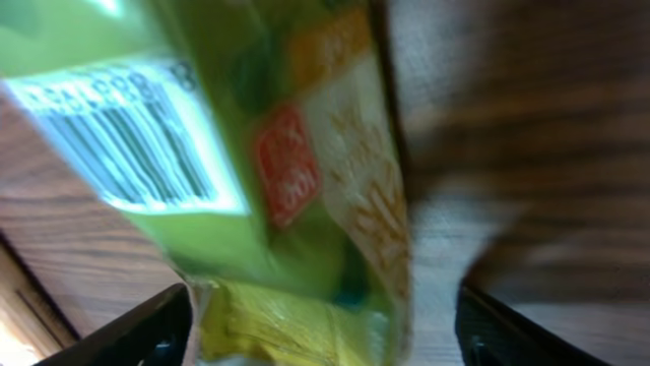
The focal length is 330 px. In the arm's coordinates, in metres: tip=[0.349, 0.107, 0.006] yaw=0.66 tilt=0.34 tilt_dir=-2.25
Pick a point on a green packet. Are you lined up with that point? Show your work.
Green packet: at (224, 111)
Spot straight below the gripper: (337, 266)
Error right in the image ≈ -0.007 m
Error up in the image ≈ 0.063 m
Image right, in the arm's axes = (cos(yaw), sin(yaw)) = (cos(0.66), sin(0.66)) = (0.790, 0.613)
Image up, in the arm's axes = (-sin(yaw), cos(yaw)) = (-0.613, 0.790)
Move = error right × image right + error up × image up = -0.007 × (0.790, 0.613) + 0.063 × (-0.613, 0.790) = (-0.044, 0.045) m
Goal = tip + move = (0.349, 0.107) + (-0.044, 0.045) = (0.305, 0.152) m
Length of the move = √((-0.044)² + 0.045²) = 0.063 m
Lined up (within 0.02 m)? 0.063 ≥ 0.02, so no
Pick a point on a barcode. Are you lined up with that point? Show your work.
Barcode: at (112, 121)
Spot straight below the gripper: (337, 266)
Error right in the image ≈ -0.024 m
Error up in the image ≈ 0.060 m
Image right, in the arm's axes = (cos(yaw), sin(yaw)) = (cos(0.66), sin(0.66)) = (0.790, 0.613)
Image up, in the arm's axes = (-sin(yaw), cos(yaw)) = (-0.613, 0.790)
Move = error right × image right + error up × image up = -0.024 × (0.790, 0.613) + 0.060 × (-0.613, 0.790) = (-0.056, 0.033) m
Goal = tip + move = (0.349, 0.107) + (-0.056, 0.033) = (0.293, 0.140) m
Length of the move = √((-0.056)² + 0.033²) = 0.065 m
Lined up (within 0.02 m)? 0.065 ≥ 0.02, so no
